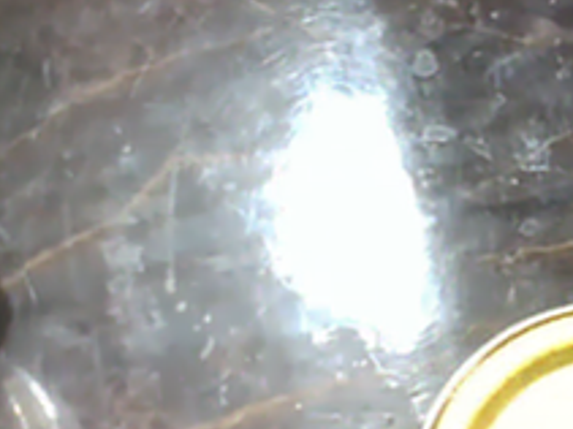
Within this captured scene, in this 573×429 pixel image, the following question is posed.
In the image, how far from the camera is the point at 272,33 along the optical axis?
9.11 inches

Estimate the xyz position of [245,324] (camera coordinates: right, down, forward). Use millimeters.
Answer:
(-7, 20, 226)

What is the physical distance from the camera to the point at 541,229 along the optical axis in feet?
0.724

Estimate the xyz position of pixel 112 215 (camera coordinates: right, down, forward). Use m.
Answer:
(-0.032, 0.000, 0.232)

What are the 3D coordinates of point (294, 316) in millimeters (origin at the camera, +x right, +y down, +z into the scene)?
(2, 19, 225)

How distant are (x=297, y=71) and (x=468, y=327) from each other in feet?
0.187

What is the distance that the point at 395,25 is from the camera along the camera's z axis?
9.00 inches

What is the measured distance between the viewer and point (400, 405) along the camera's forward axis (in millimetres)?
221

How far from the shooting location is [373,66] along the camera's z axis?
22.8cm

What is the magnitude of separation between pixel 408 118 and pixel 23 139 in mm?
72

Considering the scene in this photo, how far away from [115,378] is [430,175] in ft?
0.225

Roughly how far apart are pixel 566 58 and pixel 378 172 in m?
0.041

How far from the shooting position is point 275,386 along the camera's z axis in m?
0.224

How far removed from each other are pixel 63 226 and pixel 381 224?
5.9cm

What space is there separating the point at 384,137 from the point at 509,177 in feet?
0.080

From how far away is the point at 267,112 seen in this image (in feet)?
0.754

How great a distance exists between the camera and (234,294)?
22.7cm

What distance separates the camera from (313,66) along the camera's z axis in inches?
9.05
